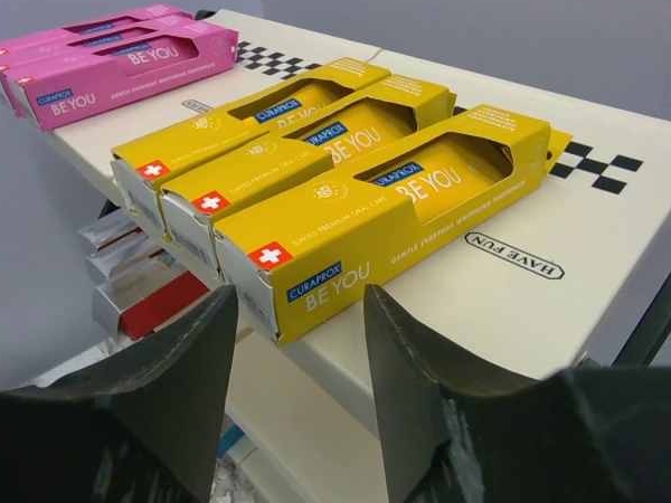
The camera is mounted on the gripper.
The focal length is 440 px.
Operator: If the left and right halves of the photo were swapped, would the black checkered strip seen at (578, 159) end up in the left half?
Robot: yes
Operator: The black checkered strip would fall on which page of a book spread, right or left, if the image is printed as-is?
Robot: right
